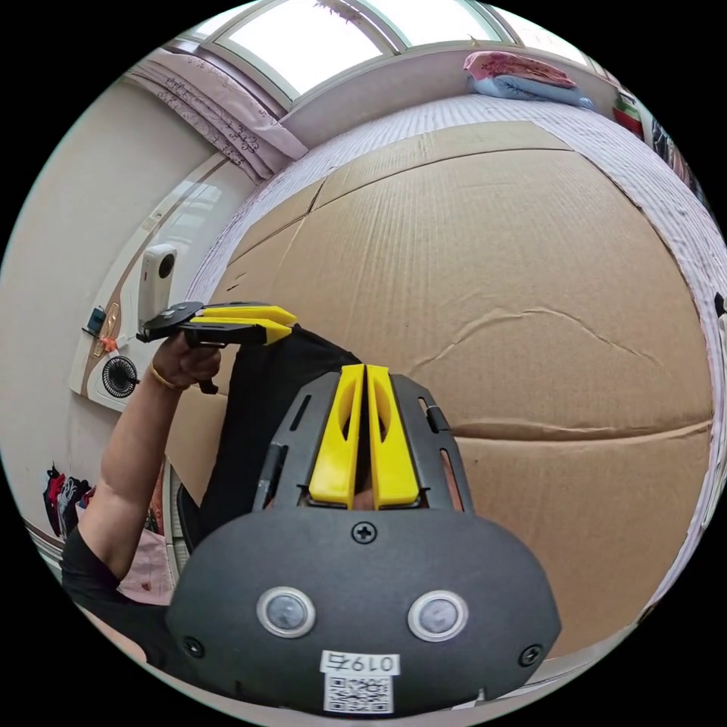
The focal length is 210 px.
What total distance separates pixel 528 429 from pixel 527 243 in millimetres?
204

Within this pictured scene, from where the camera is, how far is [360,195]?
39.1cm

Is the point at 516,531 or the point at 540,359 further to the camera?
the point at 540,359

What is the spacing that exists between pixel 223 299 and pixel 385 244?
61.8 cm

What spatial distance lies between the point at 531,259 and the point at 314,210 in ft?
1.842

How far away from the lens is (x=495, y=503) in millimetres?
130

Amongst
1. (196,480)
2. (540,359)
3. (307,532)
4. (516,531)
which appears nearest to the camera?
(307,532)

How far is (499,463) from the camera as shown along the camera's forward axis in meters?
0.140

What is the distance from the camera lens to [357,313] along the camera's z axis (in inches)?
10.58

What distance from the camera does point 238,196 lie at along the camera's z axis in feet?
4.210

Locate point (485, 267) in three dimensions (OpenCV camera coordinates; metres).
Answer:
(0.134, -0.113, 0.196)

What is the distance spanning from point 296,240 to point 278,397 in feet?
1.375

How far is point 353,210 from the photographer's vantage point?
1.236ft

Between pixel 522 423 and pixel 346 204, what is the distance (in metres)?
0.535

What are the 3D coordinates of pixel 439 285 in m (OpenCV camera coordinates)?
(0.086, -0.096, 0.220)

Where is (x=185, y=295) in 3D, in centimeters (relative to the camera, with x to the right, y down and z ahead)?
(-121.6, -50.8, 108.8)

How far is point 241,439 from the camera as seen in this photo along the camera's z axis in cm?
28.0

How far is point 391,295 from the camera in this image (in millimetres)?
250

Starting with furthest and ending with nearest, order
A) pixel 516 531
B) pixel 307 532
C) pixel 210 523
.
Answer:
pixel 210 523 → pixel 516 531 → pixel 307 532

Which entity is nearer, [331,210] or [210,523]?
[210,523]

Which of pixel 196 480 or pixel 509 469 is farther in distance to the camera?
pixel 196 480

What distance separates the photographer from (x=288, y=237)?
499 mm

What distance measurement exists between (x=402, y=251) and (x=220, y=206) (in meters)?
1.939
